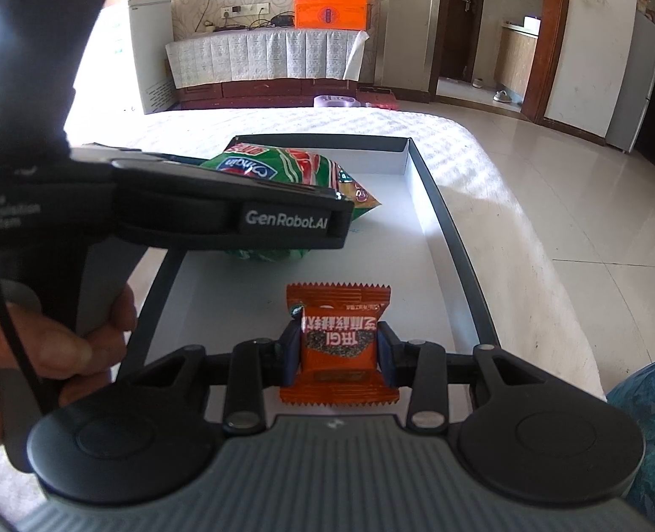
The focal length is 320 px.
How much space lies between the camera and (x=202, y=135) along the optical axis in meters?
0.383

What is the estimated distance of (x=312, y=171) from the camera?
0.625 ft

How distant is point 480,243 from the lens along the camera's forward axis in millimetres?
238

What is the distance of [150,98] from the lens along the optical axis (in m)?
1.611

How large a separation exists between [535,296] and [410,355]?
164 millimetres

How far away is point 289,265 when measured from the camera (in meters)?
0.214

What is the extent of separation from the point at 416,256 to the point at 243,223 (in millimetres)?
157

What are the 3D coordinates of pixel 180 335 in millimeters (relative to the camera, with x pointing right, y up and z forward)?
(-89, -42, 173)

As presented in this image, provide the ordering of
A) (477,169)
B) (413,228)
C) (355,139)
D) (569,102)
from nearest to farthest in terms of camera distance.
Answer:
(413,228) < (355,139) < (477,169) < (569,102)

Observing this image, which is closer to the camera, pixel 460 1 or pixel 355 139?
pixel 355 139

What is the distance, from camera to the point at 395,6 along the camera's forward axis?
1.513m

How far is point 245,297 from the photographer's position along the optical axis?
0.641ft

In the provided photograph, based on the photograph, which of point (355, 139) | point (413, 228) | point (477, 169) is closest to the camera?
point (413, 228)

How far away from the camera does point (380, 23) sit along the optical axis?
1.618 metres

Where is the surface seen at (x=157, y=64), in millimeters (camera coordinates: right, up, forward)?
(-1156, 1329, 1557)

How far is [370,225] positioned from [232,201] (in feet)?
0.545

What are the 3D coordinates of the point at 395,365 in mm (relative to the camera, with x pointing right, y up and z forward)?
(21, -32, 95)

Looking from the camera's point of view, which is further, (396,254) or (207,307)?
(396,254)

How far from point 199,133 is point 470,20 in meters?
3.583

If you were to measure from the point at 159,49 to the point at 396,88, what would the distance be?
1708 mm

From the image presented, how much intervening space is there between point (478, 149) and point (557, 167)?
5.424 ft

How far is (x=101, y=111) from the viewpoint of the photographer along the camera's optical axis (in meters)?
1.567

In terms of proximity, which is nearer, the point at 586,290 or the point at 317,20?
the point at 586,290
